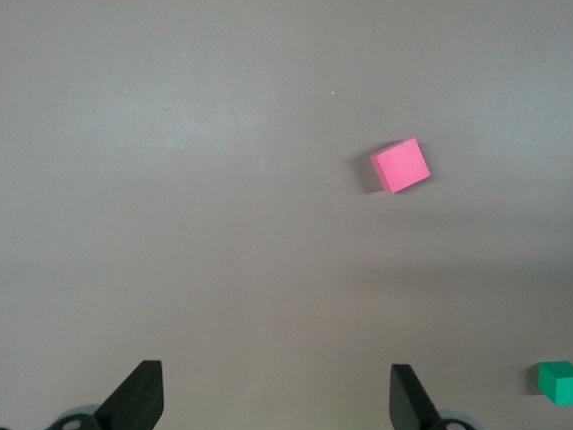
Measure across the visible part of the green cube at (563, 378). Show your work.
Real span ≈ 7.0 cm
Edge pixels: (563, 361), (563, 404)
Span in pixels = 404 - 361 = 43 px
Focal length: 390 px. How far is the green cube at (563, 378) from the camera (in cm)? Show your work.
Depth = focal length · real span / span in pixels = 390 · 7.0 / 43 = 63.5 cm
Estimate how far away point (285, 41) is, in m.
0.569
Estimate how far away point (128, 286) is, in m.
0.651
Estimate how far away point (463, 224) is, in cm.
61.9
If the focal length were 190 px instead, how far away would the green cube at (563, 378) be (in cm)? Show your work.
Depth = focal length · real span / span in pixels = 190 · 7.0 / 43 = 30.9 cm
